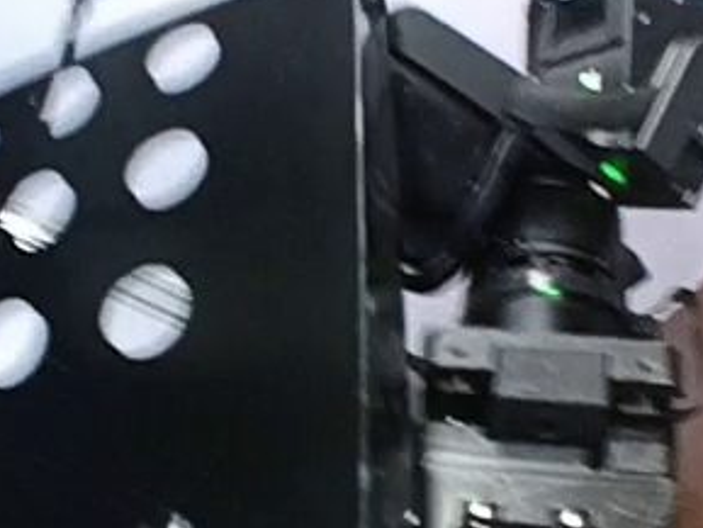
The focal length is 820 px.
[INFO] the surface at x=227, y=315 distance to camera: 16.5 centimetres
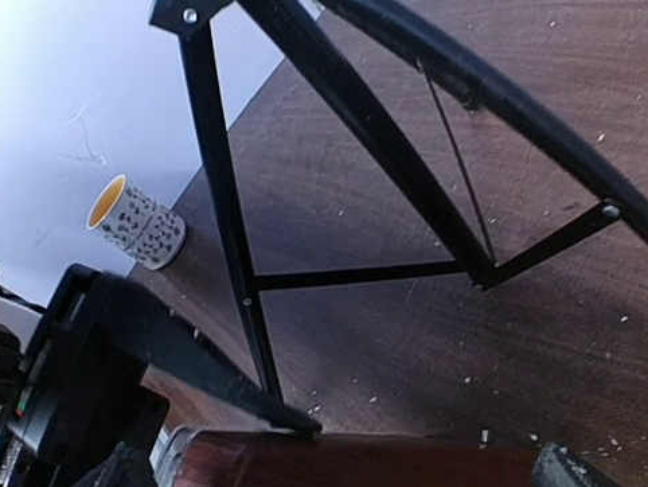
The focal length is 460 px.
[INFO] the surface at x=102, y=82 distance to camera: 64.1 centimetres
